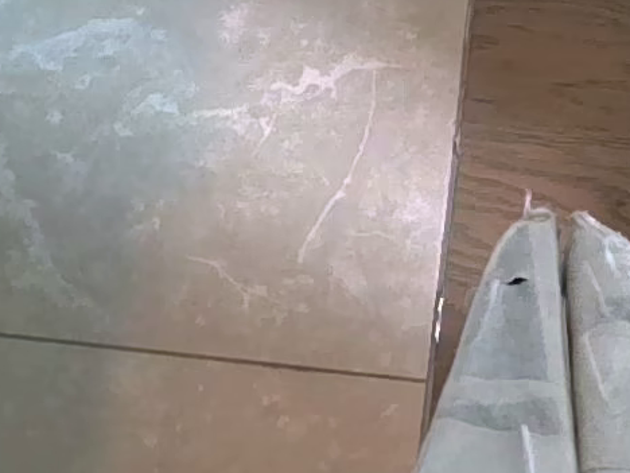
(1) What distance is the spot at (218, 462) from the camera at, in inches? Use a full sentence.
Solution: The scene depth at the spot at (218, 462) is 24.4in.
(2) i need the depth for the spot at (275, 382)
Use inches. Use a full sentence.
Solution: The spot at (275, 382) appears at a camera distance of 24.5in.
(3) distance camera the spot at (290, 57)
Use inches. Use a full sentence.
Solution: The scene depth at the spot at (290, 57) is 26.3in.
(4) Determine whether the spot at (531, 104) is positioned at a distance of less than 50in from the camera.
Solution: yes
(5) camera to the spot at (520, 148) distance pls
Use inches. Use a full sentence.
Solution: The spot at (520, 148) sits 24.5in from the camera.
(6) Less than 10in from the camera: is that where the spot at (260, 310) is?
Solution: no
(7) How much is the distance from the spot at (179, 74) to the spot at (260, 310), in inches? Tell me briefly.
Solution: Straight-line distance, the spot at (179, 74) to the spot at (260, 310): 7.4in.
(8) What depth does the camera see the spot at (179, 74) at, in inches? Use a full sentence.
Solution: The spot at (179, 74) appears at a camera distance of 26.8in.
